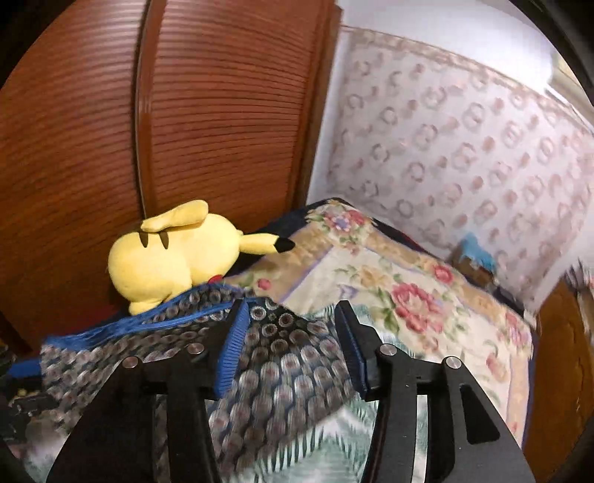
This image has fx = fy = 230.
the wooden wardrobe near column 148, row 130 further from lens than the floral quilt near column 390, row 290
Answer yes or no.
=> no
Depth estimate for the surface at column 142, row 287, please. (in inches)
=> roughly 17.1 in
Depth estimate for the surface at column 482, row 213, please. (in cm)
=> roughly 123.5 cm
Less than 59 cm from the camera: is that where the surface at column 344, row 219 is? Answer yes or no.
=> no
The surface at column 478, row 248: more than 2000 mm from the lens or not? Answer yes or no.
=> no
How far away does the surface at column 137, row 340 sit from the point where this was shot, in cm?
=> roughly 19.2 cm
